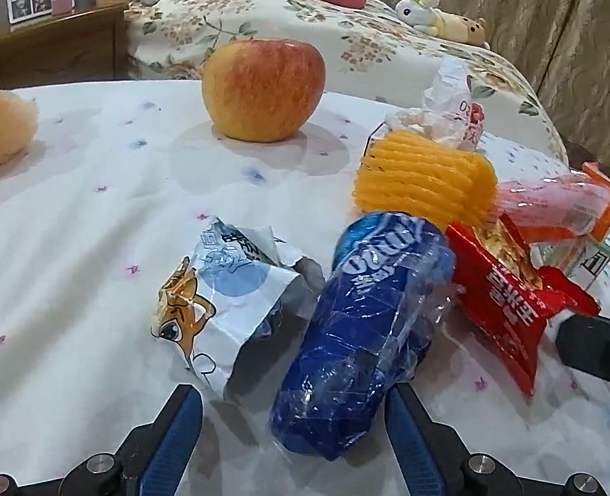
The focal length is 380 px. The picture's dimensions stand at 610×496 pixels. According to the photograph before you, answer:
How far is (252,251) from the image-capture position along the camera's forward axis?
134 mm

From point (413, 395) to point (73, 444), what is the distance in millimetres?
113

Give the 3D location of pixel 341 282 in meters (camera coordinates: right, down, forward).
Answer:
(0.013, 0.012, 0.133)

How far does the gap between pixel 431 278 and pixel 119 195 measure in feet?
0.572

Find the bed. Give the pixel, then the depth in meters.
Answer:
[31, 271], 0.150 meters

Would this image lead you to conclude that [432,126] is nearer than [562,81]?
Yes

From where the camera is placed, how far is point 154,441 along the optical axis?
3.10 inches

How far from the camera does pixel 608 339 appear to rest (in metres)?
0.094

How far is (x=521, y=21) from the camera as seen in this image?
1459 millimetres

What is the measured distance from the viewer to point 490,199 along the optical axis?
0.188m

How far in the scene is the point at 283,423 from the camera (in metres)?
0.103

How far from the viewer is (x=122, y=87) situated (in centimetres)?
33.9

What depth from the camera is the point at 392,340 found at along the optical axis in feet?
0.386

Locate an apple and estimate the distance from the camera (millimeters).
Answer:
[264,89], 236 millimeters

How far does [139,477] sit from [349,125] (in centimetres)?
32.2

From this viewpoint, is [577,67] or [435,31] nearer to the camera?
[435,31]

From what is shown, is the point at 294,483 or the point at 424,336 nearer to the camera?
the point at 294,483

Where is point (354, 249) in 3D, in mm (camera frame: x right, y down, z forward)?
(19, 1, 145)

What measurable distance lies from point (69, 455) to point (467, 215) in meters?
0.201
